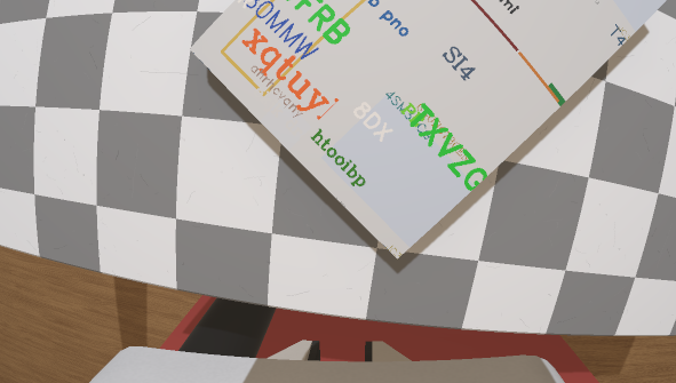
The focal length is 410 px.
<question>For this image, is the book at (421, 60) less than 9 cm away from the camera?</question>
<answer>no</answer>
<question>Straight-line distance, the book at (421, 60) to the spot at pixel (21, 125)? A rough figure will do.</question>
<answer>Around 25 cm.</answer>
<question>What distance separates the spot at pixel (506, 300) from the spot at pixel (190, 221)? A rough figure will do.</question>
<answer>Straight line: 18 cm.</answer>
<question>Range to the spot at pixel (69, 248)? A rough figure will do.</question>
<answer>Its depth is about 22 cm.</answer>
<question>Camera-wise, the spot at pixel (190, 221) or the spot at pixel (279, 320), which is closer?</question>
<answer>It's the spot at pixel (190, 221).</answer>
<question>Give me the depth of the spot at pixel (615, 233). A rough figure will do.</question>
<answer>It's roughly 20 cm from the lens.</answer>
